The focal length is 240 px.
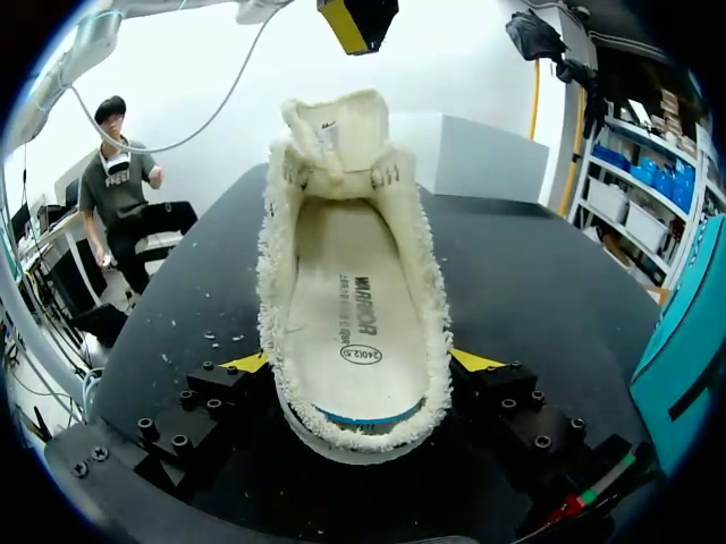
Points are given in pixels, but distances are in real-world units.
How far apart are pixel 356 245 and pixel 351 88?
5.155ft

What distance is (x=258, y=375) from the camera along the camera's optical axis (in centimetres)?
8.0

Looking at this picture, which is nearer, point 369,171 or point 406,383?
point 406,383

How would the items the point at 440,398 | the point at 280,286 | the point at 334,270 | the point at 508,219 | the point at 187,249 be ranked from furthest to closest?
the point at 508,219, the point at 187,249, the point at 334,270, the point at 280,286, the point at 440,398

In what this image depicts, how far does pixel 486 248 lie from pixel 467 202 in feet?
0.543

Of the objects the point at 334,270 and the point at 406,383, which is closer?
the point at 406,383

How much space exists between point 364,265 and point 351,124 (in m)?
0.098

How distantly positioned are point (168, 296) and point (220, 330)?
3.04 inches

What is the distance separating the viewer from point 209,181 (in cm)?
135.5

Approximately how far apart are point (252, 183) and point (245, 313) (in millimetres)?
381

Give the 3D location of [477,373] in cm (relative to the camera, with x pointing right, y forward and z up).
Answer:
(4.1, 7.4, -3.8)

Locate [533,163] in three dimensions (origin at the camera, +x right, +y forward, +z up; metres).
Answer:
(0.356, 0.377, 0.223)

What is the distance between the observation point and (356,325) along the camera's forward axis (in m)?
0.113

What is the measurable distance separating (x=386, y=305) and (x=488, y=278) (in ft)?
0.392

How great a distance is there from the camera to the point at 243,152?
131.6cm

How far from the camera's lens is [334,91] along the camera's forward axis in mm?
1222

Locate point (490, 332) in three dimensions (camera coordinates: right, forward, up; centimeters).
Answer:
(8.5, 14.3, -4.3)

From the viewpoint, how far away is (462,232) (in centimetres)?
26.7

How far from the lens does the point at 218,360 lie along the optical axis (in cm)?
11.3

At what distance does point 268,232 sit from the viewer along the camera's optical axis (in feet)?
0.310

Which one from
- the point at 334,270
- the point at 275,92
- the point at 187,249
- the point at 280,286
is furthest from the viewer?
the point at 275,92

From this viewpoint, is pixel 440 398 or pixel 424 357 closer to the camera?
pixel 440 398

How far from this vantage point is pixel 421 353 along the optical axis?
0.321 feet
